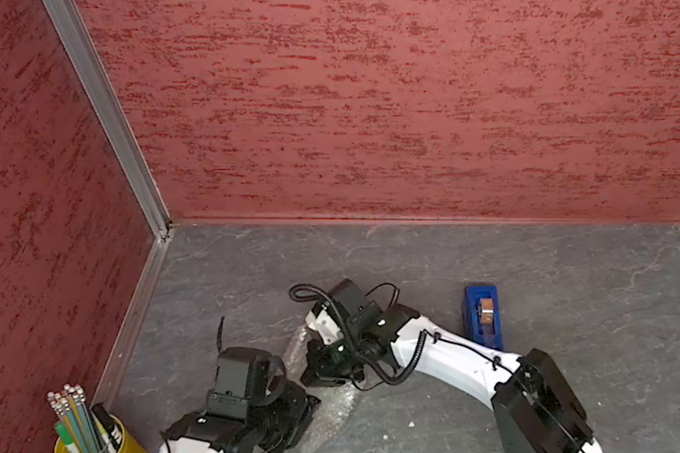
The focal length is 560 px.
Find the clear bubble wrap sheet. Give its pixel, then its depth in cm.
(334, 402), 93.6 cm
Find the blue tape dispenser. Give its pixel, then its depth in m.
(483, 318), 1.004 m
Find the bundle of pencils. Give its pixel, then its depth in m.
(92, 439), 0.804 m
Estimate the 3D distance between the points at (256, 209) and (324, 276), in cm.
24.7
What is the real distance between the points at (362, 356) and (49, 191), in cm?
56.7
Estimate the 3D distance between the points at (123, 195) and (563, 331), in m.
0.902
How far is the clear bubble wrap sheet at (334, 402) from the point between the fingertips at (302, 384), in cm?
7.2
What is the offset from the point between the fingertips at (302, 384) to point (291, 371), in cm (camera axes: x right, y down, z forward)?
-1.9, -2.2, -0.1
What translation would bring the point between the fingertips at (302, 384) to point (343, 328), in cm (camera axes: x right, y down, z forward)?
8.7, -11.0, -14.6
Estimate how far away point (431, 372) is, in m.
0.739
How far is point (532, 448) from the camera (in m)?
0.629
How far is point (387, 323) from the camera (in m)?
0.784
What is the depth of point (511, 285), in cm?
113.1
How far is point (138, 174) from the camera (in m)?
1.141
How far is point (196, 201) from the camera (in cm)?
123.1
